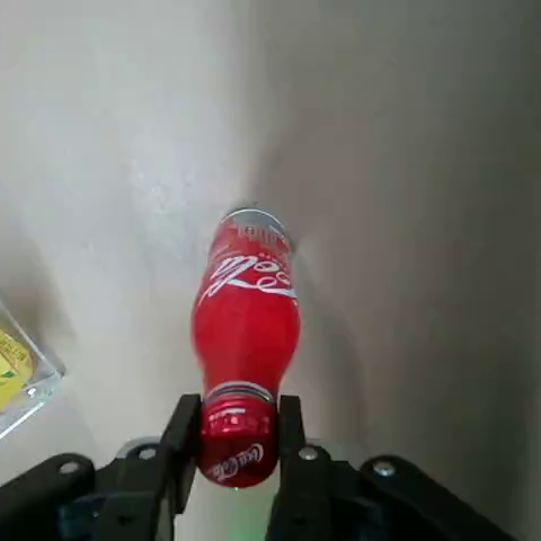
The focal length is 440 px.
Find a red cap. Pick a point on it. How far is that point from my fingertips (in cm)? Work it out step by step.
Where the fingertips would meet: pixel (241, 418), depth ≈ 15.6 cm
Red cap: pixel (238, 451), depth ≈ 13.9 cm
Ahead = object depth - fingertip depth = 13.9 - 15.6 = -1.7 cm
Right of the fingertips ≈ 0.0 cm
Down from the fingertips ≈ 0.5 cm
Straight-line distance = √(ahead² + right² + down²) = √((-1.7)² + 0.0² + 0.5²) = 1.8 cm
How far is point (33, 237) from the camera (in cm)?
30.7
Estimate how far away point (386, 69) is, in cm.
25.4
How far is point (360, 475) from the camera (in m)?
0.106
